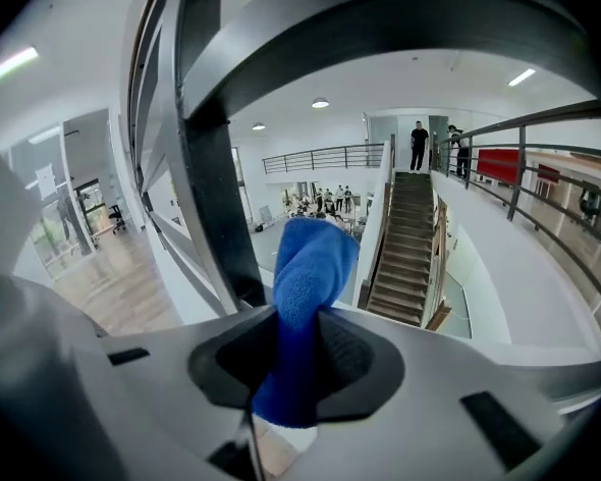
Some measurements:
Under 12 m from the camera, the surface at <267, 129>? True or false?
Answer:
True.
please estimate depth for the staircase located at <407, 244>
Answer:
3.47 m.
i need the depth for the surface at <397, 143>
Answer:
5.26 m.
Depth to the surface at <411, 126>, please.
Answer:
4.65 m.
Q: distance between the staircase located at <407, 244> and the surface at <397, 143>?
Answer:
4.82 m.
which one is more distant the surface at <430, 239> or the surface at <401, 132>
Answer:
The surface at <401, 132>.
